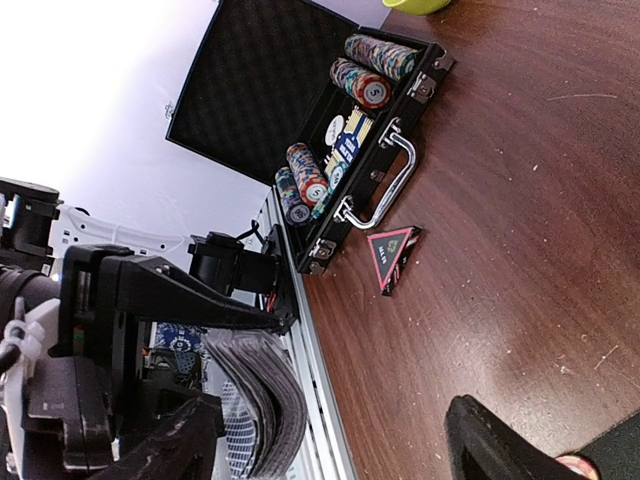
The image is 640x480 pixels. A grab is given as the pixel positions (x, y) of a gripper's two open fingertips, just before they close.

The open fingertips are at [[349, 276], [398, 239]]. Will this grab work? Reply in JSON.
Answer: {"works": false, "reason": "finger_hits_object"}

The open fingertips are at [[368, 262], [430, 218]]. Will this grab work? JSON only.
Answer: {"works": true}

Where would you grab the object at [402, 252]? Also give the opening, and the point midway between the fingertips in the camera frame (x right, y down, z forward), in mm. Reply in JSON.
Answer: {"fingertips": [[370, 274], [434, 223]], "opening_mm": 88, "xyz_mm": [68, 13, 300]}

